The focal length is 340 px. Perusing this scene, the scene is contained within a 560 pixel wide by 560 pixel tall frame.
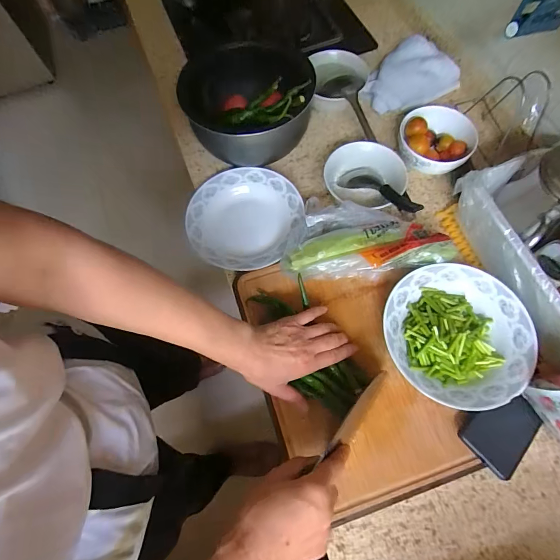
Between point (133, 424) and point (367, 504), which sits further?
point (367, 504)

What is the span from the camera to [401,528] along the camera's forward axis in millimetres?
432

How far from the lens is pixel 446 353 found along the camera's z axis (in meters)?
0.453

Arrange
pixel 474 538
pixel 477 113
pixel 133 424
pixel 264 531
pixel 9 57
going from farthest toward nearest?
pixel 9 57 > pixel 477 113 > pixel 474 538 > pixel 133 424 > pixel 264 531

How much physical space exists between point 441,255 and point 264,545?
0.417 metres

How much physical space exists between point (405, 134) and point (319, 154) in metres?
0.156

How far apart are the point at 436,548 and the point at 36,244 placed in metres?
0.549

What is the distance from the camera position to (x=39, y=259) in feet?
0.883

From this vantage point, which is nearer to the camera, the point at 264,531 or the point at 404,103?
the point at 264,531

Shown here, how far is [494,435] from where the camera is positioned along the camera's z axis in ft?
1.448

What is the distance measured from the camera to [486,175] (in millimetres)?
495

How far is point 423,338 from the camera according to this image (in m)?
0.457

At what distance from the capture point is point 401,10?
943mm

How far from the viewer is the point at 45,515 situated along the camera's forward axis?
0.234 m

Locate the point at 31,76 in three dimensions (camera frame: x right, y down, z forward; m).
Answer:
(-1.093, -0.897, 1.503)

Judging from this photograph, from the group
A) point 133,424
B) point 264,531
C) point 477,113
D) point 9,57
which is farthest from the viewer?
point 9,57

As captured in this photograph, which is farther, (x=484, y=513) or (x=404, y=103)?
(x=404, y=103)

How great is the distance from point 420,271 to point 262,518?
370 millimetres

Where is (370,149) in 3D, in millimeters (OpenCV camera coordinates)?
(152, -219, 573)

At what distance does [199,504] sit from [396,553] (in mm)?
552

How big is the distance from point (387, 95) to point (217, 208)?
38.9 cm

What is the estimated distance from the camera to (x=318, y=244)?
0.502 meters

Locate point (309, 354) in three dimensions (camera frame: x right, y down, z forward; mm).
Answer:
(38, 95, 436)
